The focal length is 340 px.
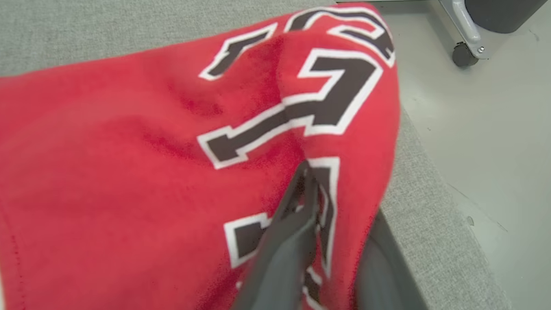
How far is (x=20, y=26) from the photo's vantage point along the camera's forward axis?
222mm

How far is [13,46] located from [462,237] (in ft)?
0.97

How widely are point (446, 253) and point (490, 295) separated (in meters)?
0.03

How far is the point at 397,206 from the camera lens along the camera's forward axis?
0.20 metres

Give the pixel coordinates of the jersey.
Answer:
(116, 169)

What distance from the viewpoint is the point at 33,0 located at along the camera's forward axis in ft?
0.77

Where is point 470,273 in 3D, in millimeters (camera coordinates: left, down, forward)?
(-115, 71, 190)

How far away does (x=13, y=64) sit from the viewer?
0.682 feet

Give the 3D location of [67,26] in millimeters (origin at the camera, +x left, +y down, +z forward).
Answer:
(133, -83, 227)

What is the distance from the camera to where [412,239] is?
0.19 m

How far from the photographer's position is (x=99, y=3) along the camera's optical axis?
0.24 metres

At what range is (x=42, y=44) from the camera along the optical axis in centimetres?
21.8

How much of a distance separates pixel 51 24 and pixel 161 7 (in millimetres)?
69

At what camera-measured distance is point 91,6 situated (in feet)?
0.78
